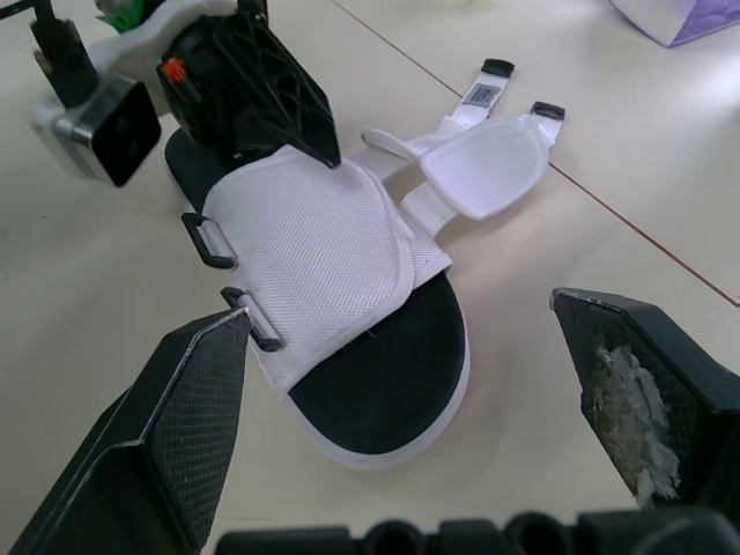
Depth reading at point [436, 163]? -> 233 mm
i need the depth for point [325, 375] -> 181 mm
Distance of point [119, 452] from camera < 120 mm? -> Yes
